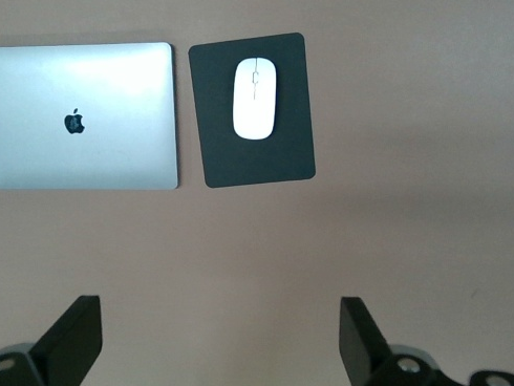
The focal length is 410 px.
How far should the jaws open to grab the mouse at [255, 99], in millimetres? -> 60 mm
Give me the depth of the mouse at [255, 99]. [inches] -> 22.5 in
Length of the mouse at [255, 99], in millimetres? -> 114 mm
